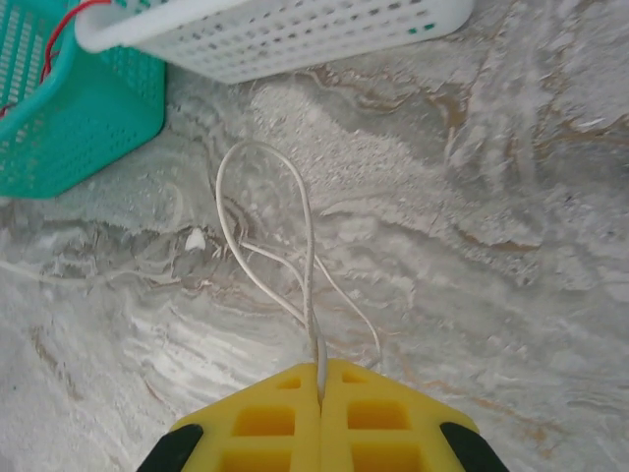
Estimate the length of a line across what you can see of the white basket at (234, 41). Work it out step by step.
Physical size: about 20.8 cm
Edges: (78, 41), (416, 41)
Size in pixels = 416 - 78 = 338 px
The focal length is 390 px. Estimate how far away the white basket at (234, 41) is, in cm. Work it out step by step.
Depth = focal length * physical size / size in pixels = 390 * 20.8 / 338 = 24.0 cm
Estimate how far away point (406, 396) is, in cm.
7.2
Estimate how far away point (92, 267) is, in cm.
35.0
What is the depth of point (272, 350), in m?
0.231
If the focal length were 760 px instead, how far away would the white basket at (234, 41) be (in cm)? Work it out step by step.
Depth = focal length * physical size / size in pixels = 760 * 20.8 / 338 = 46.8 cm
